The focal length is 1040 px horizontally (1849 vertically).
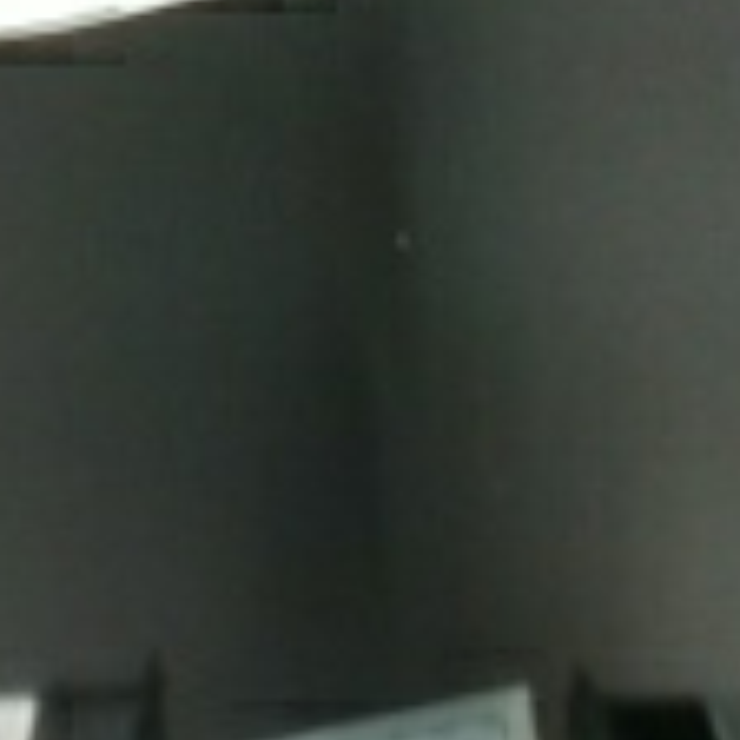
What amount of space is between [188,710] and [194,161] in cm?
3.6

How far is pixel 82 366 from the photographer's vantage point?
11.2 centimetres

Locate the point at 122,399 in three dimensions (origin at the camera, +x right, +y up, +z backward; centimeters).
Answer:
(-2.7, -0.2, -11.3)

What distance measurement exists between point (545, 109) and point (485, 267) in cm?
1.1

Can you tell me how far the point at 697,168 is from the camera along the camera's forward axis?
0.361 ft

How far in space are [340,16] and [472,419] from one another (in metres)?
0.029

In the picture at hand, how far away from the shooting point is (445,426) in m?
0.115

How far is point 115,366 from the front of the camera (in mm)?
112

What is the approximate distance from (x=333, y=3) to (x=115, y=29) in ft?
0.074

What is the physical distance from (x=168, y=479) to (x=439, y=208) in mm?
34

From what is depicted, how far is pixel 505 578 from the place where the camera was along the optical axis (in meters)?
0.118

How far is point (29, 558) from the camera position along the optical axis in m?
0.116

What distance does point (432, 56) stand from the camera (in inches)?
4.20

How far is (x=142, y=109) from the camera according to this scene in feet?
0.350

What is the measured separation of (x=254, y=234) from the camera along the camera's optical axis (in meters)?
0.110

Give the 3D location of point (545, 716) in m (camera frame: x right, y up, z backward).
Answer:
(0.019, -0.022, -0.121)

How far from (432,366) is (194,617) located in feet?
0.102

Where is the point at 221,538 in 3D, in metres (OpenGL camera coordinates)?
(-0.017, -0.011, -0.116)
